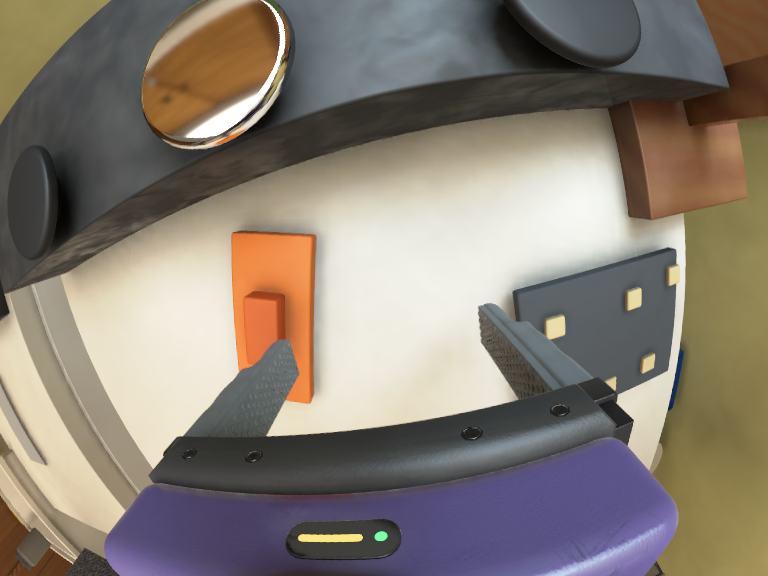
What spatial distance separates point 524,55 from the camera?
0.105m

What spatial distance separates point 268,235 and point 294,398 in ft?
0.413

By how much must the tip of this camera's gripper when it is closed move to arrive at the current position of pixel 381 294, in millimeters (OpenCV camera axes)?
(-2, -27, 45)

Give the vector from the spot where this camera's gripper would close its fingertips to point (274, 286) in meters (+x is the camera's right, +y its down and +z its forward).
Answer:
(-0.076, -0.032, 0.030)

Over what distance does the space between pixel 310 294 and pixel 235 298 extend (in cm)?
5.7

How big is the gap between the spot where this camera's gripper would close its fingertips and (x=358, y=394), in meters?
0.089

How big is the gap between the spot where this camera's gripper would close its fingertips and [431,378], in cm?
8.2

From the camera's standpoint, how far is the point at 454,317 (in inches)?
9.10

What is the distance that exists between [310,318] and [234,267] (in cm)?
6.6

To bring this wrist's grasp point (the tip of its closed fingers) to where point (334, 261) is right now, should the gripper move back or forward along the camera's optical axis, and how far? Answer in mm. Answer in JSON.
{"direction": "forward", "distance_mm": 40}

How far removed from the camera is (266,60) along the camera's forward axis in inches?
3.40

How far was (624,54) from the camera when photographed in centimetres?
7.9

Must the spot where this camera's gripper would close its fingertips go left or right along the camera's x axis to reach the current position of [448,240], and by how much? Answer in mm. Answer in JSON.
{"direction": "right", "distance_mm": 44}

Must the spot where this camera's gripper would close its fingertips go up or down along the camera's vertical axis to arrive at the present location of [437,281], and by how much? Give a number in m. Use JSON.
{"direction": "up", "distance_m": 0.036}

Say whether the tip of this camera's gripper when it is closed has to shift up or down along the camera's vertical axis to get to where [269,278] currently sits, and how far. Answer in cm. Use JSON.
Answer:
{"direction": "up", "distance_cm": 3.8}

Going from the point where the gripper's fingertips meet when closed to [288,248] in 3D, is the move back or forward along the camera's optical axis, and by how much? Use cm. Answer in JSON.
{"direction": "forward", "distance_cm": 2.3}

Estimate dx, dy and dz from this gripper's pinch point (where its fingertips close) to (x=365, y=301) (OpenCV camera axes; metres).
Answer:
(-0.014, -0.022, 0.047)

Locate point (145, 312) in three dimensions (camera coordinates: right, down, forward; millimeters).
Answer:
(-218, 22, 239)

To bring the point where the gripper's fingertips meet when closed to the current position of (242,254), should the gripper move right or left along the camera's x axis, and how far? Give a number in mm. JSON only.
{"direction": "left", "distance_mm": 99}

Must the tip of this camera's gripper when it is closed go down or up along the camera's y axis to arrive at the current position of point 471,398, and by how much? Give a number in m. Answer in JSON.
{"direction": "down", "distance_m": 0.060}
